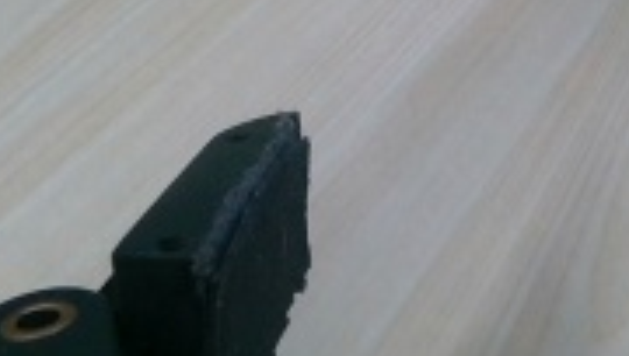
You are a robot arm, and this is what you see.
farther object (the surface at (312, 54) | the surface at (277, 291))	The surface at (312, 54).
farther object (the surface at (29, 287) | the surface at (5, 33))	The surface at (5, 33).
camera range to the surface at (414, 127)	18.5 centimeters.
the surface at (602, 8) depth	20.5 centimeters.
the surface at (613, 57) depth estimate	19.5 centimeters.
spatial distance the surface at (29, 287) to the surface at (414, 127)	8.9 centimeters.
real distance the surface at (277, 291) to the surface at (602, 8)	15.5 centimeters.
